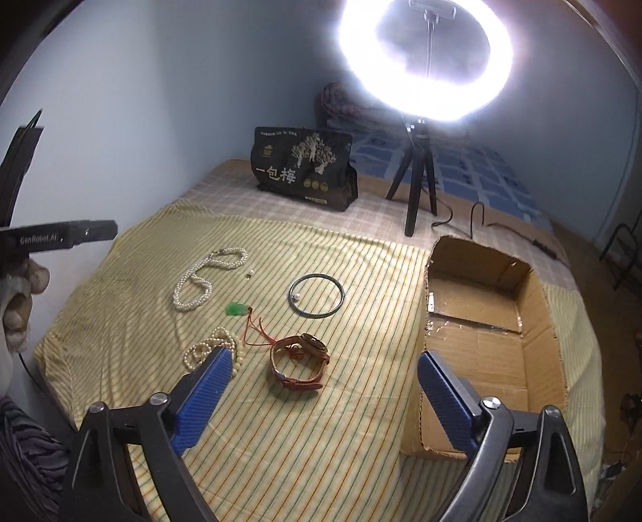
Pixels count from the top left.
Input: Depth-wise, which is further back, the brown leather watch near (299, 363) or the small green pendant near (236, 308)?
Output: The small green pendant, by depth.
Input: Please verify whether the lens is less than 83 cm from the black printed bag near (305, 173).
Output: Yep.
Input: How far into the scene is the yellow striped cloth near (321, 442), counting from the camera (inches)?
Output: Around 7.6 in.
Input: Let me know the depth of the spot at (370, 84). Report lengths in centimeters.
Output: Close to 29.9 cm.
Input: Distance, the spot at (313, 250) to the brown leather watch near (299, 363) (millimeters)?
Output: They're about 185 mm apart.
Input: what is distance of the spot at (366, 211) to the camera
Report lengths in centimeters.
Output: I'd estimate 46.5 cm.
